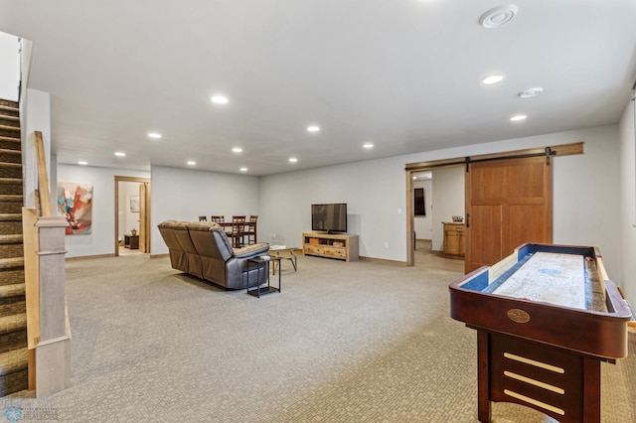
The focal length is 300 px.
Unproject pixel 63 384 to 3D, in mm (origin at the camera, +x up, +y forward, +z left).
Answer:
(-1175, 2053, 1727)

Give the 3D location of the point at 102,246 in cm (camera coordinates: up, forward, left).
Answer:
(-93, 796, 565)

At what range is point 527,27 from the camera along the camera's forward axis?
206 cm

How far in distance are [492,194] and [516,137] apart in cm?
102

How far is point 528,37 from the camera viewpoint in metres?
2.18

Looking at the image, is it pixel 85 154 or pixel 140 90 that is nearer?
pixel 140 90

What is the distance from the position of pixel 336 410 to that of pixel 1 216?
3.49 metres

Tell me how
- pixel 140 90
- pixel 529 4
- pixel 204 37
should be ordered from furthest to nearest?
pixel 140 90
pixel 204 37
pixel 529 4

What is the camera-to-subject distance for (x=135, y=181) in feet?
28.1

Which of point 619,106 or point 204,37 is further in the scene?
point 619,106

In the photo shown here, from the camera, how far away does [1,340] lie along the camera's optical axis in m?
2.17

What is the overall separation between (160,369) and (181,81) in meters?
2.52

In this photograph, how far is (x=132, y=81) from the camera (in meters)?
2.91

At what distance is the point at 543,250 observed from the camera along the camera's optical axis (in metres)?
3.46

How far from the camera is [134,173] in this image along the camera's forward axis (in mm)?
8586

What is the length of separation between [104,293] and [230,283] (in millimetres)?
1848

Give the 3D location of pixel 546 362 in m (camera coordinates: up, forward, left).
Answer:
(-0.74, 1.49, -1.12)

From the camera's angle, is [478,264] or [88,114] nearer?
[88,114]

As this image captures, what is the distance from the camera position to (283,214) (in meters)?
9.59

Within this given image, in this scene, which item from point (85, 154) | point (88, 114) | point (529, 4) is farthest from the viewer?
point (85, 154)

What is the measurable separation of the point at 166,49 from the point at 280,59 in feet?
2.85

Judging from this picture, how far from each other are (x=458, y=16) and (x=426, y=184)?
400 inches

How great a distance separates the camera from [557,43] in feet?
7.39
